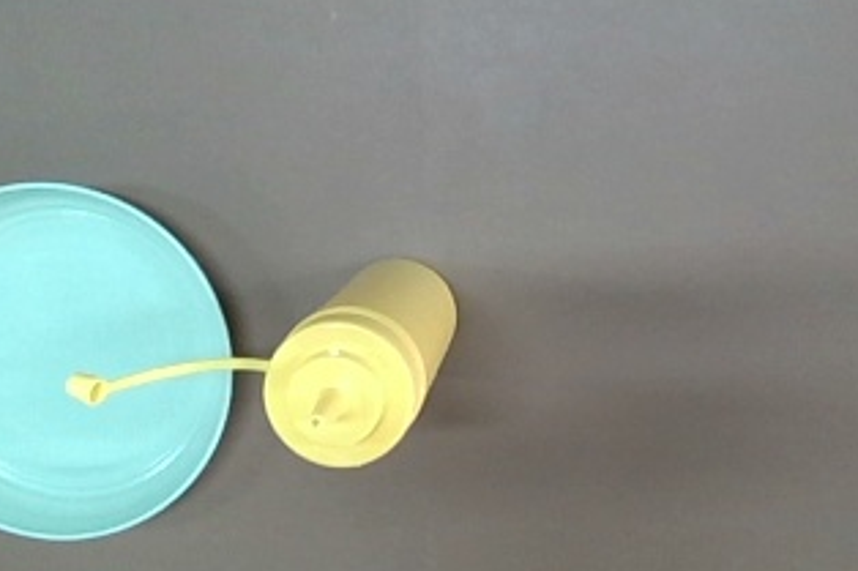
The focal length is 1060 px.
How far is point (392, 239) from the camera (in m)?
0.581
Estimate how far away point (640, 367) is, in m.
0.585
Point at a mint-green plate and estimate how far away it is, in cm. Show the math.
Pixel: (36, 282)
Opposite edges: (51, 184), (51, 536)
Size in the image = 536 - 184 = 352 px
Actual size ≈ 19.6 cm
Depth = focal length * actual size / size in the image = 1060 * 19.6 / 352 = 59.0 cm
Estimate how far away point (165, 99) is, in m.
0.575
